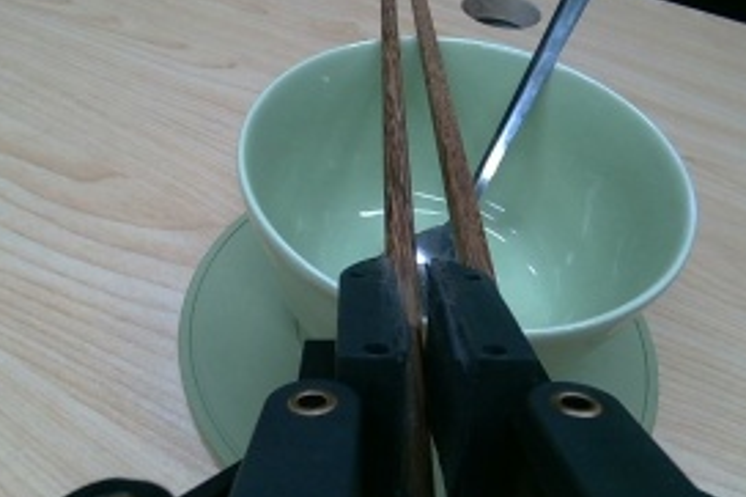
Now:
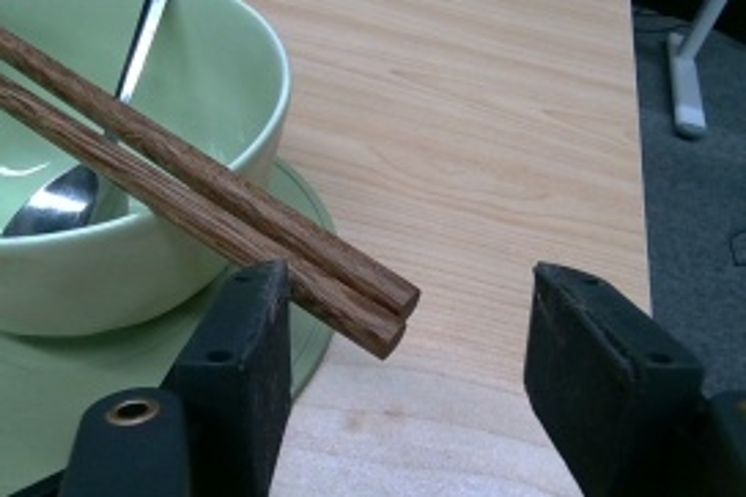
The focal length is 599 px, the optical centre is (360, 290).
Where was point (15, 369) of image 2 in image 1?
hidden
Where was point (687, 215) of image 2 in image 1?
out of view
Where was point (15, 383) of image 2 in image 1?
hidden
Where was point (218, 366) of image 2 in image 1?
on the gripper
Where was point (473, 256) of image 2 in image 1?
out of view
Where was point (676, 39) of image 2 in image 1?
out of view
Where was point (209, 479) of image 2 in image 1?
on the gripper
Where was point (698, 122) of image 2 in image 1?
out of view
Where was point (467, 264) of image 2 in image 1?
out of view
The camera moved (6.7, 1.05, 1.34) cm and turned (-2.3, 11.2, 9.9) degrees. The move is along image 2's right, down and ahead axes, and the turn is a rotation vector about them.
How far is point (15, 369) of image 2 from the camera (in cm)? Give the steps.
In image 1: hidden, so can't triangulate
Estimated depth ≈ 16.5 cm
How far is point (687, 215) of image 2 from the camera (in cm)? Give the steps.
In image 1: out of view, so can't triangulate
Estimated depth ≈ 124.1 cm
